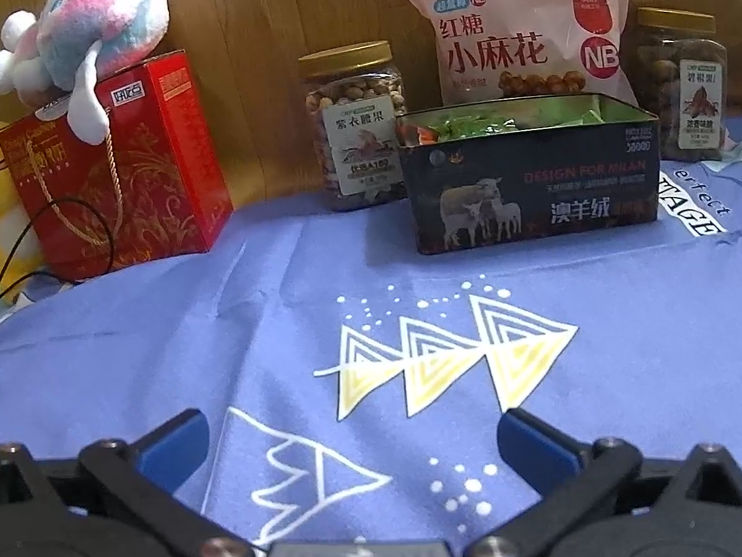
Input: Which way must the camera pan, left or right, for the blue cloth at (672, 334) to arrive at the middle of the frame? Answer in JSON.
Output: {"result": "right"}
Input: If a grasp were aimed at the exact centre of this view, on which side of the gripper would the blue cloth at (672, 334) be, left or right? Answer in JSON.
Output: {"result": "right"}
